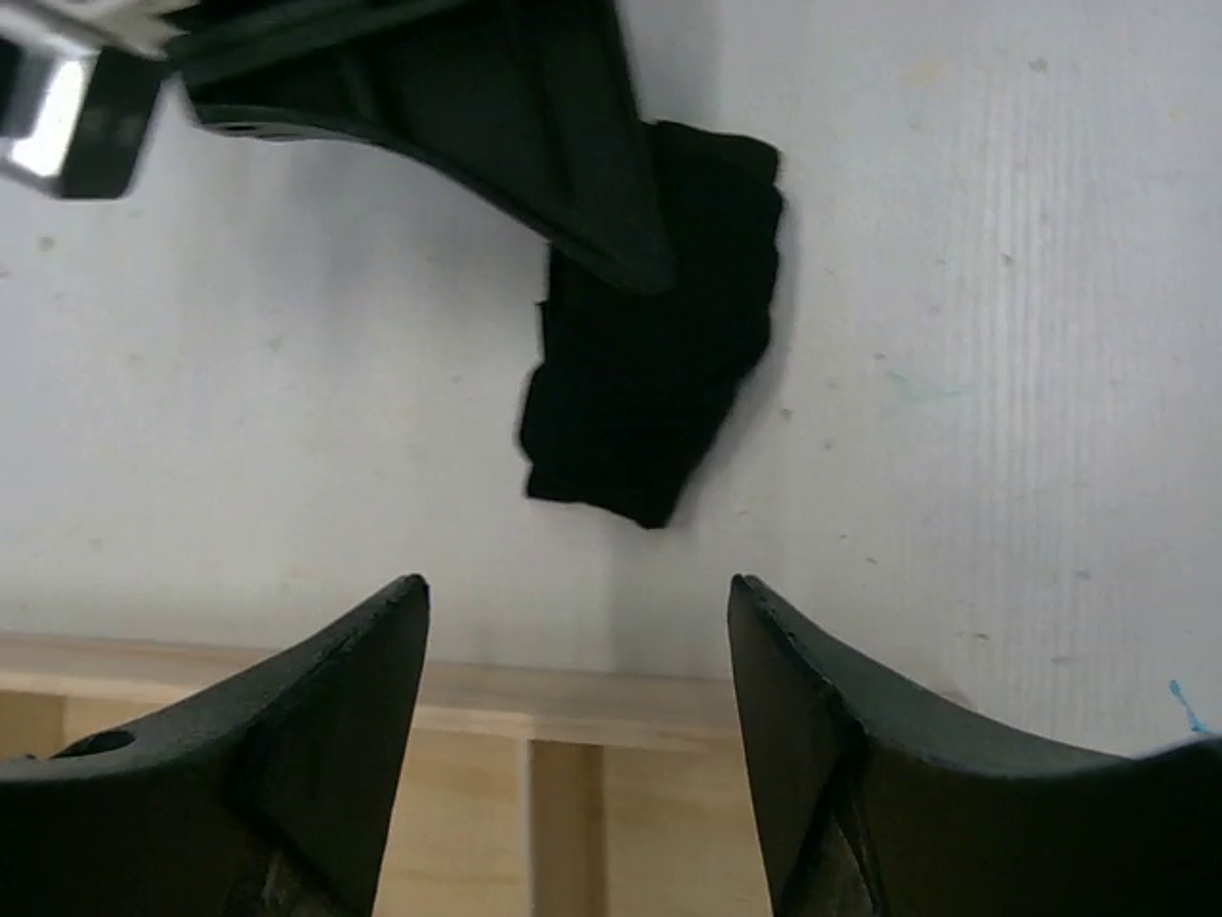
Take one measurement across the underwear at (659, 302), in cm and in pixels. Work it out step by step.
Actual span ≈ 12.2 cm
Edge pixels: (617, 514), (694, 128)
Span in the image = √((694 - 617)² + (514 - 128)²) = 394 px
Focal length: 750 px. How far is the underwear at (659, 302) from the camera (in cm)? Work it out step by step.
Depth = focal length × actual span / span in the image = 750 × 12.2 / 394 = 23.2 cm
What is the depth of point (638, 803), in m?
0.230
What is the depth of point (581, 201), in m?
0.193
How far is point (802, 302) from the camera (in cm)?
22.6
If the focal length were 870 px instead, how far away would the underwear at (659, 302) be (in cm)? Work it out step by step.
Depth = focal length × actual span / span in the image = 870 × 12.2 / 394 = 26.9 cm
